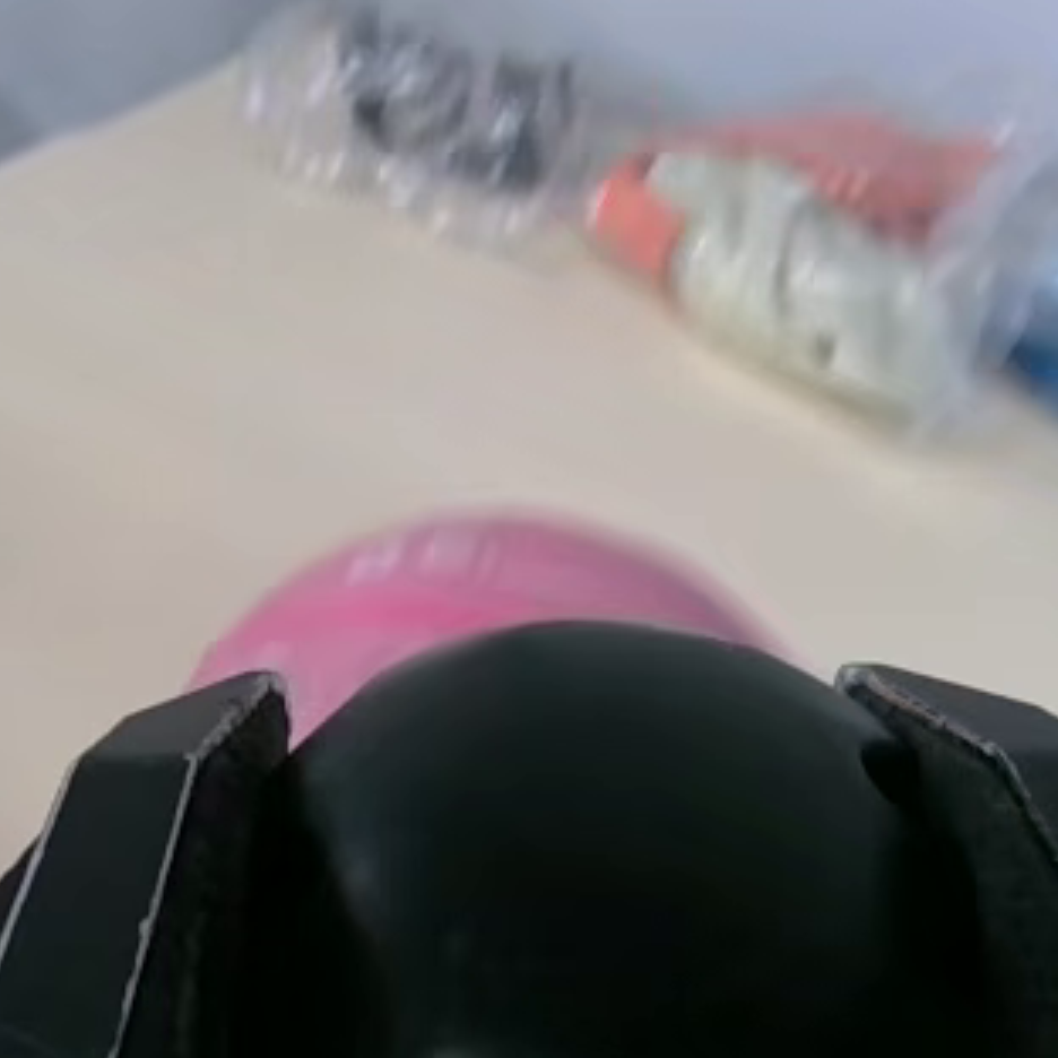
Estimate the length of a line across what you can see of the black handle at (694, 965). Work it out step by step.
Physical size ≈ 3.7 cm
Edges: (280, 932), (932, 985)
Size in pixels = √((932 - 280)² + (985 - 932)²) = 654 px
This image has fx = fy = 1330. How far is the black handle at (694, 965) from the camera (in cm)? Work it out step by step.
Distance = focal length × physical size / size in pixels = 1330 × 3.7 / 654 = 7.5 cm
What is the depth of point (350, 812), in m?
0.080
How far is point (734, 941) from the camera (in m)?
0.071
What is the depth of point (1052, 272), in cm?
56.4
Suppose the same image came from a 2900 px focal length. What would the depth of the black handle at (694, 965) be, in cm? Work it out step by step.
Distance = focal length × physical size / size in pixels = 2900 × 3.7 / 654 = 16.4 cm
